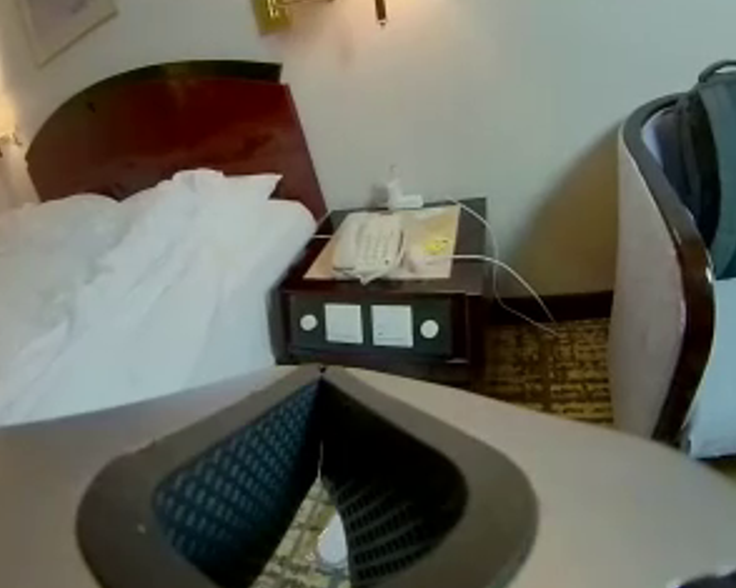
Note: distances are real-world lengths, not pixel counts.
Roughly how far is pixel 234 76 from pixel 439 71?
2.199 feet

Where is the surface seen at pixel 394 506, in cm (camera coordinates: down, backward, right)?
(4.8, -8.6, 0.7)

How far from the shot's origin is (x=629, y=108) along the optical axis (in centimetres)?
84.1

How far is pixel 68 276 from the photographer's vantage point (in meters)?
0.90

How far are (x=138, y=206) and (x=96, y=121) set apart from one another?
0.81 m

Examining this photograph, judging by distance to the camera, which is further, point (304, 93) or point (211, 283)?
point (304, 93)

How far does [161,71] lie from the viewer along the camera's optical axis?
3.575ft

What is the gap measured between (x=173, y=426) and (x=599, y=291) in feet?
4.59

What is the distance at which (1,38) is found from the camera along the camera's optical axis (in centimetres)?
120.7

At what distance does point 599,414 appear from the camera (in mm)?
1019

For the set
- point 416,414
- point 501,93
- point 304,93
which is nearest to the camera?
point 416,414

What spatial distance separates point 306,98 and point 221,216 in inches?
17.92

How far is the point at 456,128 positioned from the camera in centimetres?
99.7

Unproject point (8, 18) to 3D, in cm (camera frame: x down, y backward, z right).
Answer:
(-133.9, -111.1, -193.8)

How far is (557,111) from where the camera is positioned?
2.946 ft

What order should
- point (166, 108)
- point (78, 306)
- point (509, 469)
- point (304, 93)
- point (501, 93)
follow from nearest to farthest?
point (509, 469) → point (78, 306) → point (501, 93) → point (304, 93) → point (166, 108)

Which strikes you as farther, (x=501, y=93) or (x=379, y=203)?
(x=379, y=203)

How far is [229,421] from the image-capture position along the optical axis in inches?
3.11

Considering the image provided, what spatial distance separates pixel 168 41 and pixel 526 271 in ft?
4.89

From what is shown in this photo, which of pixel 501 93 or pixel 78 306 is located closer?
pixel 78 306

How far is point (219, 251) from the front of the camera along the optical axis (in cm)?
90.2

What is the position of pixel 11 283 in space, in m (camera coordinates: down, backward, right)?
(0.050, -0.964, -1.168)

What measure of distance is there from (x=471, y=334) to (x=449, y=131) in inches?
22.69
